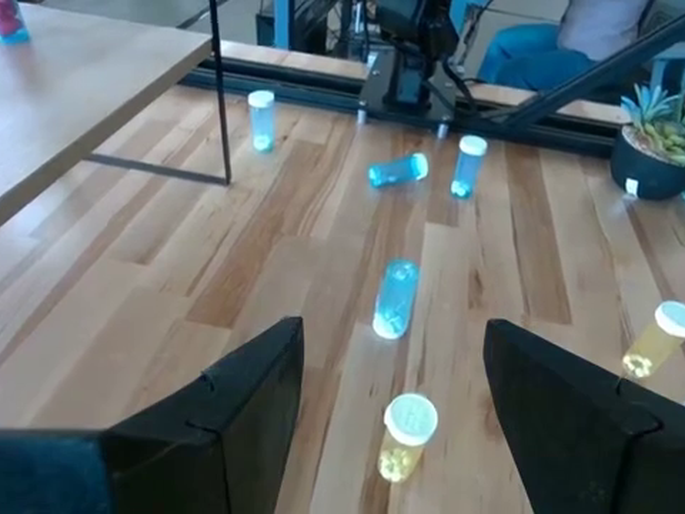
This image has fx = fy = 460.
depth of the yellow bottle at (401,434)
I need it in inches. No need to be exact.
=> It's about 9 inches away.
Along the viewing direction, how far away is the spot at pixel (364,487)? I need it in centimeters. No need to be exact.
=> Approximately 27 centimeters.
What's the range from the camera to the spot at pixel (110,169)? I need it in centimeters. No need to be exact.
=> The spot at pixel (110,169) sits about 48 centimeters away.
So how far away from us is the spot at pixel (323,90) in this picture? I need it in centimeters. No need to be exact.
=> Roughly 63 centimeters.
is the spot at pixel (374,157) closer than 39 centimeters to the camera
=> Nope.
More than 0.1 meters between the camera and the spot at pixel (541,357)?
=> Nope.
